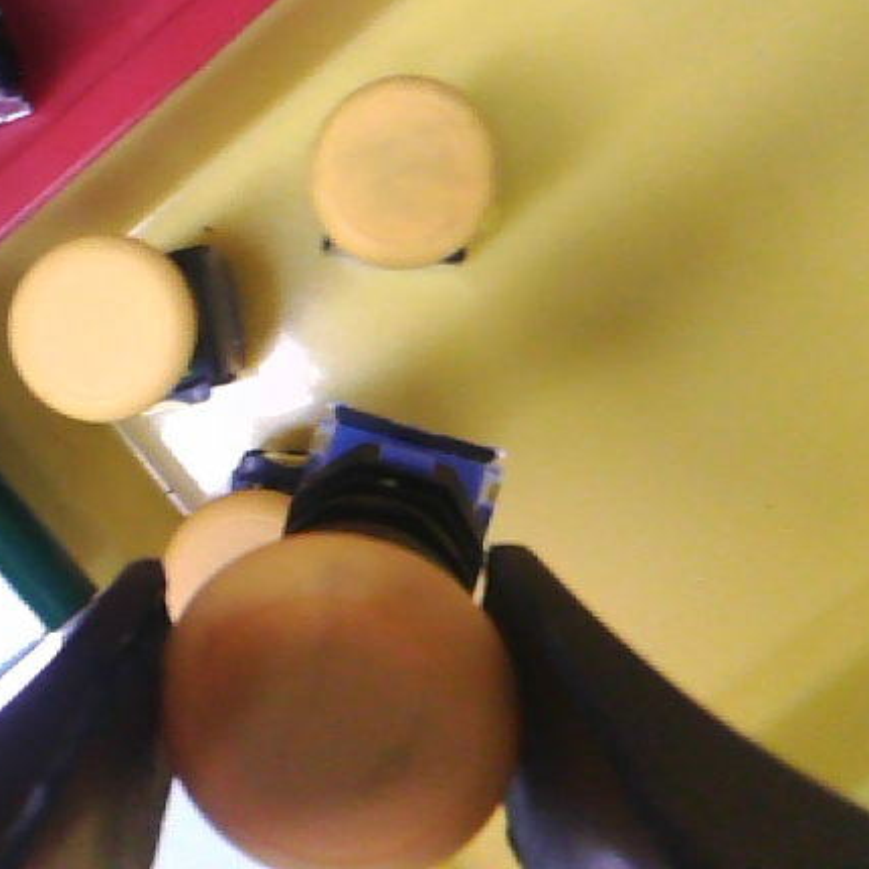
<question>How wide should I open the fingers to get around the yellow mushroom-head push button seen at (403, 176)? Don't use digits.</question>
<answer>four centimetres</answer>
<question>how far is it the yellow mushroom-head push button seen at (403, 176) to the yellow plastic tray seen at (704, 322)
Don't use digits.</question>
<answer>eleven centimetres</answer>
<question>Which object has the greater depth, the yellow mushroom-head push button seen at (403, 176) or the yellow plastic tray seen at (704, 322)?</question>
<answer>the yellow plastic tray</answer>
